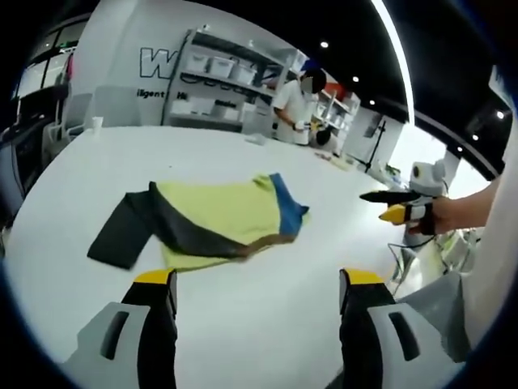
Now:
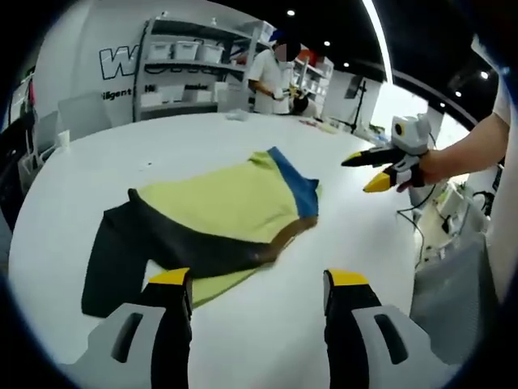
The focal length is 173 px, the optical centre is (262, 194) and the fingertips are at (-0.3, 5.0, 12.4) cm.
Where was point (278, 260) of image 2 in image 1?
[249, 258]
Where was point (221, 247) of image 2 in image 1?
[209, 238]
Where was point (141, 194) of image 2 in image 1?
[159, 187]
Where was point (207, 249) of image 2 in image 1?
[198, 237]
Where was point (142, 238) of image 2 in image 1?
[152, 218]
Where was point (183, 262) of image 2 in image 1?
[178, 241]
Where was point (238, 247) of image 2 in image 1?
[222, 242]
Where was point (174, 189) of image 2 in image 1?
[186, 190]
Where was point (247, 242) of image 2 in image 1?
[230, 240]
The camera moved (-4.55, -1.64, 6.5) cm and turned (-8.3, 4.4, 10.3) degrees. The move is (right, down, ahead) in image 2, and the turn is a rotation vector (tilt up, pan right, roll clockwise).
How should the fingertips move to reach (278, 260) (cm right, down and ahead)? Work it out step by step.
Match in image 1: (249, 258)
Lens distortion: small
Without the rotation = (249, 258) rotated by (8.3, -4.4, -10.3) degrees = (246, 234)
Shift in x = 246 - 278 = -32 px
Pixels from centre = 246 - 262 = -16 px
Depth = (focal length × move right - pixels from centre × move ahead) / shift = (173 × (-4.55) - (-16) × 6.5) / (-32) = (-787.15 - (-104)) / (-32) = -683.15 / (-32) = 21.3 cm
Right of the camera ≈ 2.0 cm
Down from the camera ≈ 8.6 cm
Offset = (right, down, depth) - fingertips = (2.0, 8.6, 21.3) - (-0.3, 5.0, 12.4) = (2.3, 3.6, 8.9) cm
If I closed now, would that point be between the fingertips? no
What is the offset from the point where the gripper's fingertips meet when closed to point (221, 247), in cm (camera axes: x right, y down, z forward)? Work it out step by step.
Match in image 1: (209, 238)
Lens distortion: small
Without the rotation = (209, 238) rotated by (8.3, -4.4, -10.3) degrees = (203, 223)
Shift in y = 223 - 247 = -24 px
Pixels from centre = 223 - 194 = 29 px
Depth = (focal length × move down - pixels from centre × move ahead) / shift = (173 × (-1.64) - 29 × 6.5) / (-24) = (-283.72 - 188.5) / (-24) = -472.22 / (-24) = 19.7 cm
Right of the camera ≈ -5.0 cm
Down from the camera ≈ 6.4 cm
Offset = (right, down, depth) - fingertips = (-5.0, 6.4, 19.7) - (-0.3, 5.0, 12.4) = (-4.7, 1.4, 7.3) cm
If I closed now, would that point be between the fingertips? no
